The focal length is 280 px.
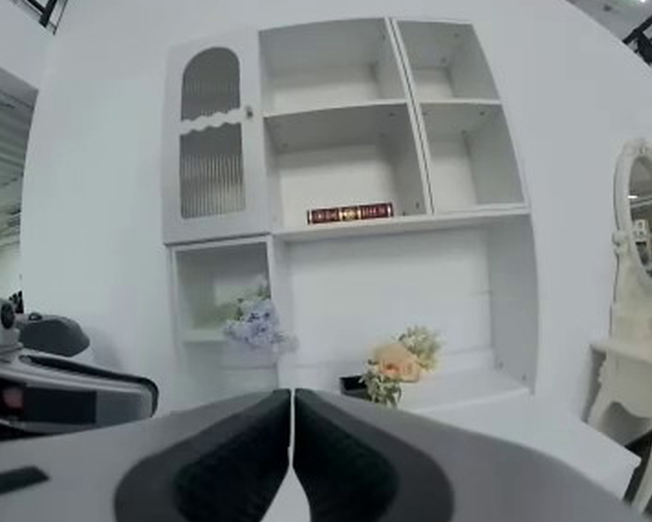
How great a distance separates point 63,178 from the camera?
3.066 ft

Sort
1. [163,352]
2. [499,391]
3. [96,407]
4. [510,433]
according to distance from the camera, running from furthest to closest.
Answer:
[163,352]
[499,391]
[510,433]
[96,407]

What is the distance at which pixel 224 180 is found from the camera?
676 mm

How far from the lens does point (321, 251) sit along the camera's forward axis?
929 mm

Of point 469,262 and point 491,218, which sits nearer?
point 491,218

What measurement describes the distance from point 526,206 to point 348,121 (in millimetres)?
557

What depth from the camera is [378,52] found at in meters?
0.833

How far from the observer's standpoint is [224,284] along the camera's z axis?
0.922m

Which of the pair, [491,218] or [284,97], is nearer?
[491,218]

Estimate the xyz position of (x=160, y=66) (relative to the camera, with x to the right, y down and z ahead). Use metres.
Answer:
(-0.704, -0.858, 0.927)

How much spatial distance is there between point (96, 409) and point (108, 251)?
1.114 metres

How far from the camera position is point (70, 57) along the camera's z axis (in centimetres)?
95.0

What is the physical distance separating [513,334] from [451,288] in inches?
9.95

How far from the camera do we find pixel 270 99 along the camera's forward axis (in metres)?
0.798

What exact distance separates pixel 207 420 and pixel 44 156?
173.5 cm

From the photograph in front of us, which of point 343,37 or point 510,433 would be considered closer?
point 510,433

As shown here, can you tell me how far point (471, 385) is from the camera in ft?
2.587

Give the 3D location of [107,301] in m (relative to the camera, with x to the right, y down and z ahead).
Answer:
(-0.890, 0.171, 0.924)

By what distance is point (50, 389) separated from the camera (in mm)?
96

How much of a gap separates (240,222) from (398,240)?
1.740 feet

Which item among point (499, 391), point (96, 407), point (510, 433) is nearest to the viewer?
point (96, 407)

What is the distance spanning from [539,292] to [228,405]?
0.860 metres

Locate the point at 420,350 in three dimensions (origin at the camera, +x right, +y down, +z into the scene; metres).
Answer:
(0.203, 0.191, 0.571)
